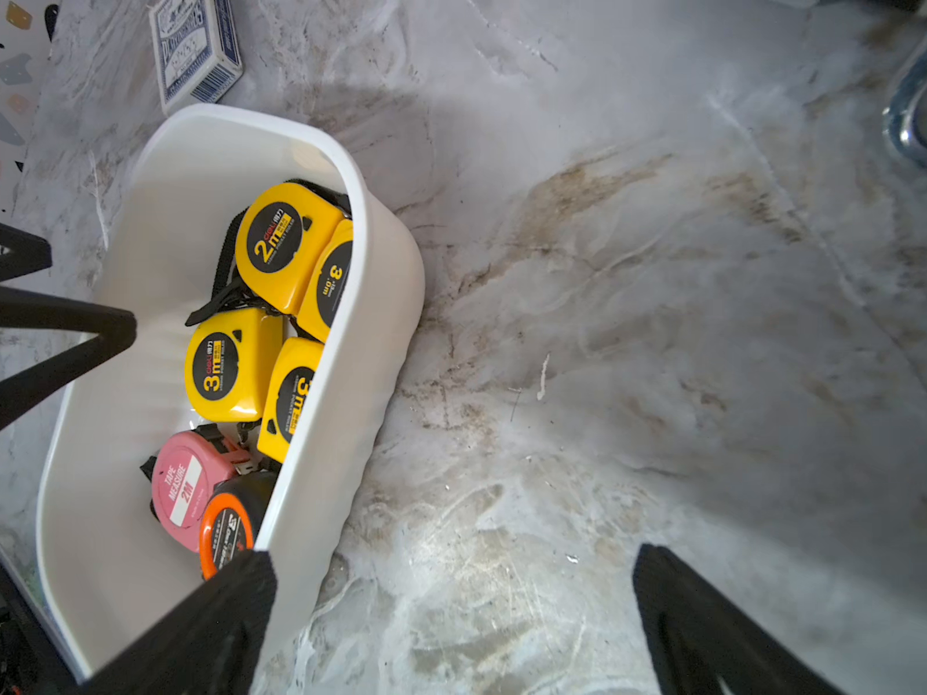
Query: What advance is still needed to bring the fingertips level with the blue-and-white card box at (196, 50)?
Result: The blue-and-white card box at (196, 50) is 26.1 cm ahead.
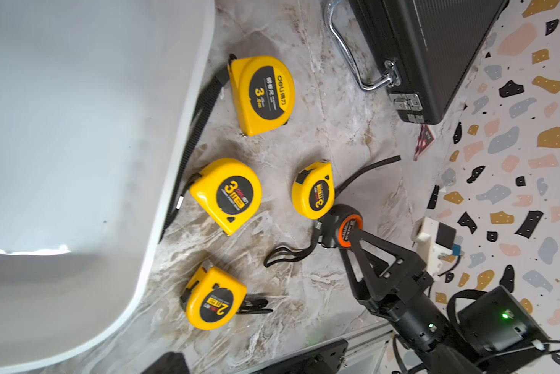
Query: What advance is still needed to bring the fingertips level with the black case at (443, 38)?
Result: The black case at (443, 38) is 28.4 cm ahead.
